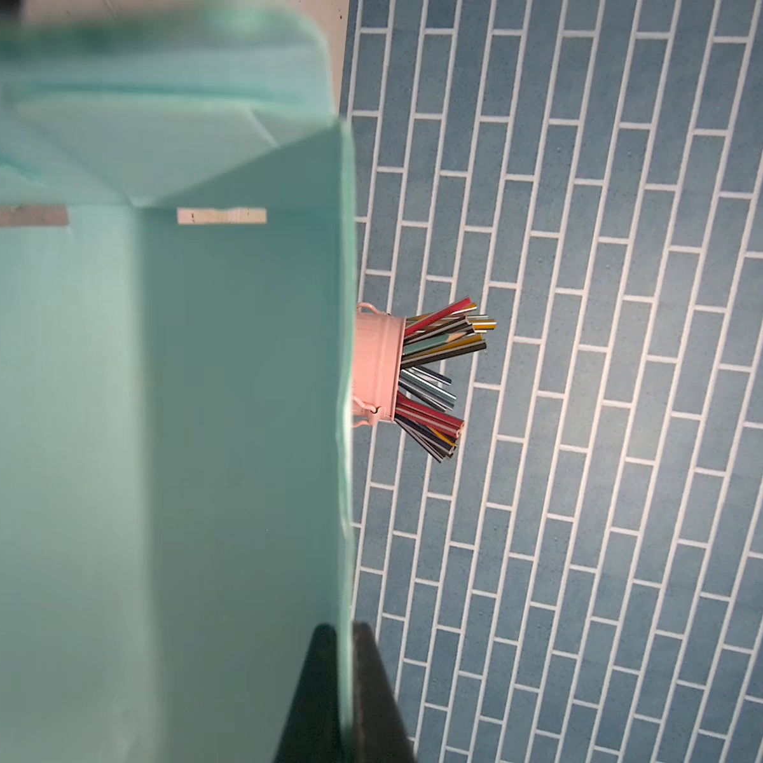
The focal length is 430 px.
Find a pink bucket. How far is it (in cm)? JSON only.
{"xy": [379, 327], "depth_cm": 36.8}
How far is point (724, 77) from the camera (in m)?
0.497
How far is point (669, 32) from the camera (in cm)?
50.0
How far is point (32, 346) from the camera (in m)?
0.111
